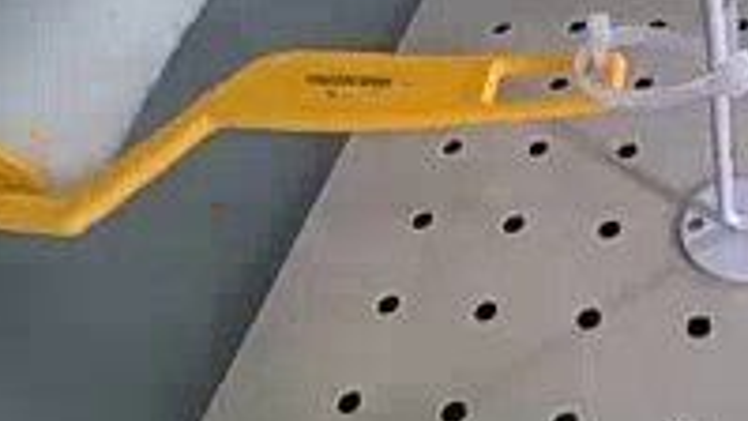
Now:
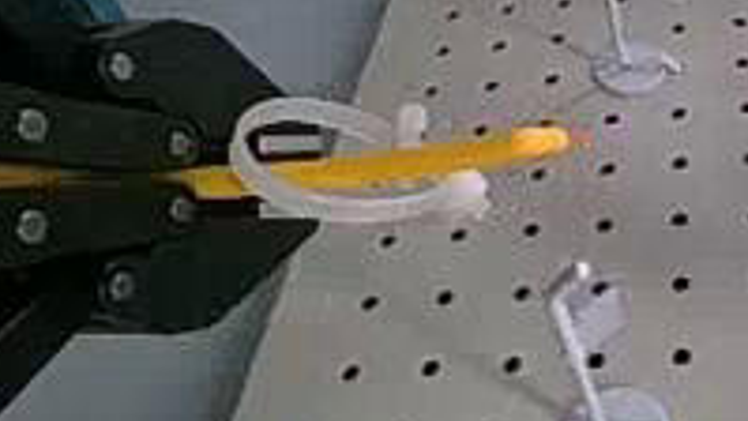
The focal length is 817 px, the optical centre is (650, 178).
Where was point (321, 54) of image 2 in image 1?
out of view
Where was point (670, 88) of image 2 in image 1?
out of view
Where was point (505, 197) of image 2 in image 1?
out of view
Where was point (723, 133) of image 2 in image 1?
out of view
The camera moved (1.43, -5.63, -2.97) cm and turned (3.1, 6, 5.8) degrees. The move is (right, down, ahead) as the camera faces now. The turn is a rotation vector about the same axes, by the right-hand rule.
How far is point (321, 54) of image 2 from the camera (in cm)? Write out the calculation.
In image 1: out of view, so can't triangulate
Depth by eye ≈ 45.7 cm
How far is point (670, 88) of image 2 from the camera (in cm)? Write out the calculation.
In image 1: out of view, so can't triangulate
Depth by eye ≈ 35.8 cm
